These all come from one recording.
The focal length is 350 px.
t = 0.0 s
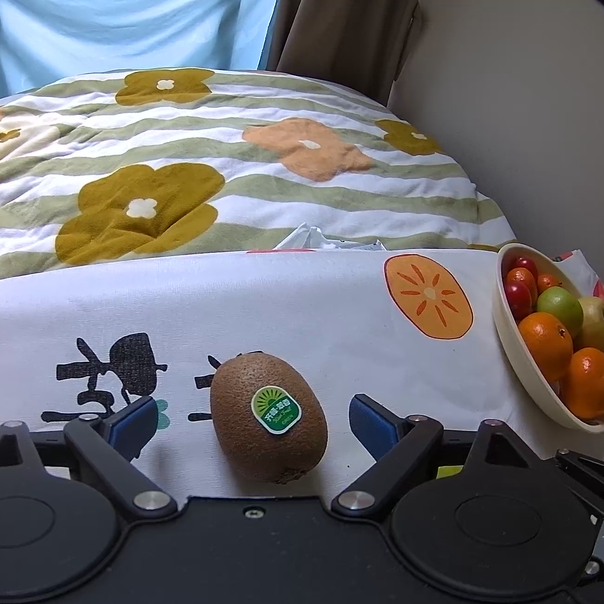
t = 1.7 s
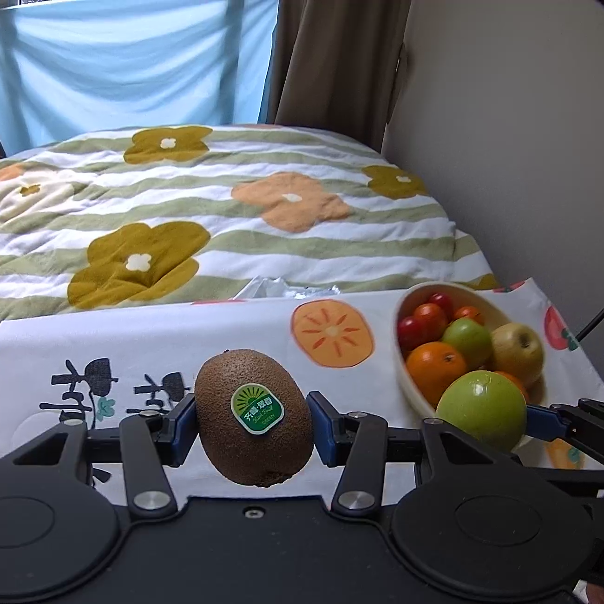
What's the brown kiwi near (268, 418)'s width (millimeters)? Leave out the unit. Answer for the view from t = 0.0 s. 47
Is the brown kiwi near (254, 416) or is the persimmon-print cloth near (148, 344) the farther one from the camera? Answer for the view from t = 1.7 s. persimmon-print cloth
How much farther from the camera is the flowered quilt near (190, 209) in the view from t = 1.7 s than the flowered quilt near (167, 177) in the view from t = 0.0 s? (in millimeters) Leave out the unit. 189
